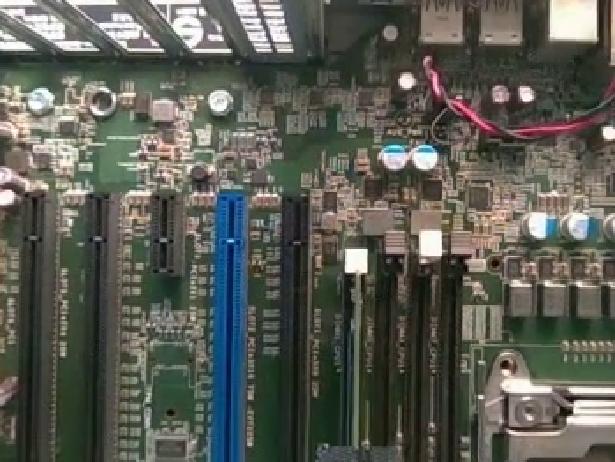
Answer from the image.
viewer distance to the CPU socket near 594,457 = 21.7 cm
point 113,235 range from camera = 21.7 cm
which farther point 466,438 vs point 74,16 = Point 466,438
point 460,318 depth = 21.8 cm
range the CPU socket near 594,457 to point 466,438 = 4.0 cm
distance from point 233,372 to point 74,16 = 11.2 cm
